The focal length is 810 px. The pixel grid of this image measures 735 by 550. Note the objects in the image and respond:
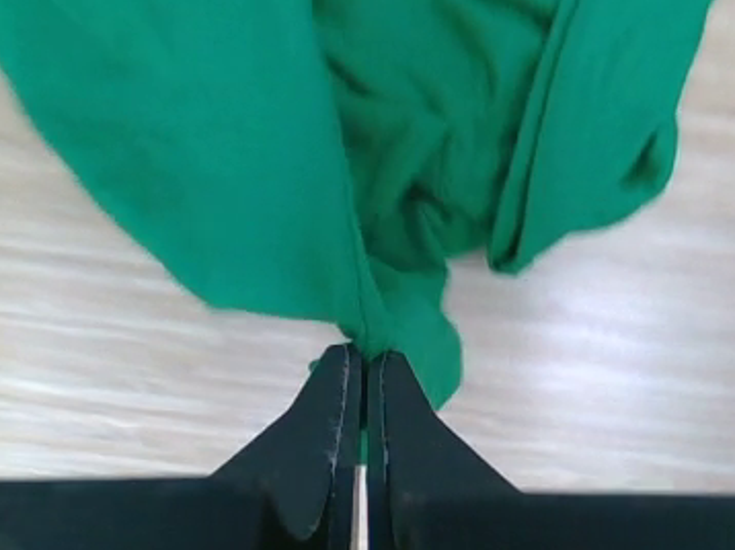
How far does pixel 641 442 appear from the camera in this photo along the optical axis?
345 millimetres

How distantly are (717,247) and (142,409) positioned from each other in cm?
25.8

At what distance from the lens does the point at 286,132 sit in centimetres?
32.4

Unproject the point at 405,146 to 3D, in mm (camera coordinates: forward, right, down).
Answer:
(330, 16, -53)

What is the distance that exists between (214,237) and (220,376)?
6.2cm

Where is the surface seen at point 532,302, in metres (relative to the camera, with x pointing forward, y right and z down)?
(0.344, 0.071, 0.012)

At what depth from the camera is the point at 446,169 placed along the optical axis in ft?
1.09

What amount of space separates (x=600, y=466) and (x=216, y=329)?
17.6 centimetres

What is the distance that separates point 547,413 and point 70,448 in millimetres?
208

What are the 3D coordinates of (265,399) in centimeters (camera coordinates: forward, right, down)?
(34.9, -4.4, 5.4)

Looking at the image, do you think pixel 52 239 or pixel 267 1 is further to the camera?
pixel 52 239

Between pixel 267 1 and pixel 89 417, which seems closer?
pixel 267 1

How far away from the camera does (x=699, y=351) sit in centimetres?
34.3

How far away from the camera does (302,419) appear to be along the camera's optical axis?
0.11 meters

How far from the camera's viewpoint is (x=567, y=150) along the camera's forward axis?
329 millimetres

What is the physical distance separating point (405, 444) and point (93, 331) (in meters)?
0.28

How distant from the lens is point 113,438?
1.152ft

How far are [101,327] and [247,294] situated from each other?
6.8 centimetres

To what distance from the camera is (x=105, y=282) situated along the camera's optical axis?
34.9 cm

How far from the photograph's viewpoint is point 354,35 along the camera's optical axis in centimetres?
33.3
